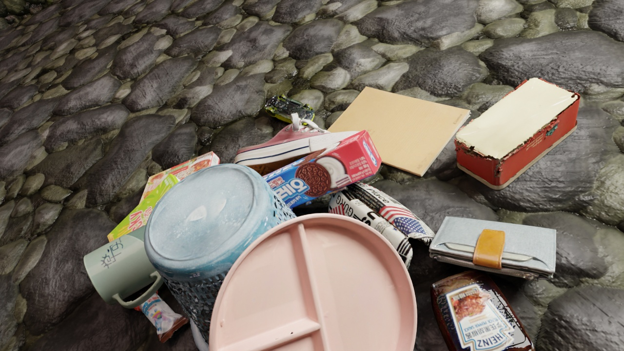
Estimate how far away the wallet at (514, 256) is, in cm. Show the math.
Edges: (431, 241), (556, 258)
Physical size ≈ 14.7 cm
Size in the image = sqrt((556 - 431)^2 + (258 - 241)^2) = 126 px
Focal length ≈ 450 px
Distance from the camera = focal length * physical size / size in the image = 450 * 14.7 / 126 = 52.5 cm
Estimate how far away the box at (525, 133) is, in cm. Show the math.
Edges: (467, 173), (569, 90)
Physical size ≈ 18.5 cm
Size in the image = sqrt((569 - 467)^2 + (173 - 90)^2) = 132 px
Distance from the camera = focal length * physical size / size in the image = 450 * 18.5 / 132 = 63.1 cm
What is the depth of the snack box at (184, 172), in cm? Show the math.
Edges: (142, 194), (218, 156)
Physical size ≈ 15.3 cm
Size in the image = sqrt((218 - 142)^2 + (194 - 156)^2) = 85 px
Distance from the camera = focal length * physical size / size in the image = 450 * 15.3 / 85 = 81.0 cm
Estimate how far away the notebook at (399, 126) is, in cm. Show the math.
Edges: (328, 130), (469, 110)
Physical size ≈ 24.2 cm
Size in the image = sqrt((469 - 328)^2 + (130 - 110)^2) = 142 px
Distance from the camera = focal length * physical size / size in the image = 450 * 24.2 / 142 = 76.7 cm
